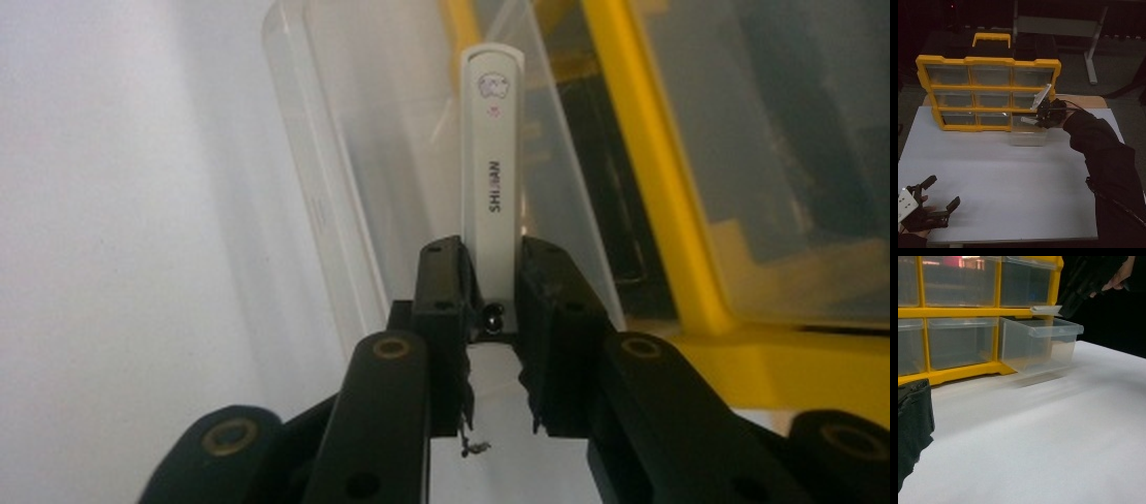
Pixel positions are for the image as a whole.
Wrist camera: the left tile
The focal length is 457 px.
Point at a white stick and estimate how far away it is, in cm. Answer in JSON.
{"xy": [493, 158], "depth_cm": 8.6}
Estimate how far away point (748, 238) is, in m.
0.109
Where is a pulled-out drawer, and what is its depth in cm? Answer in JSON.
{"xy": [347, 179], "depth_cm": 11.9}
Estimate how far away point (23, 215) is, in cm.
18.8
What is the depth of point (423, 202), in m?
0.227
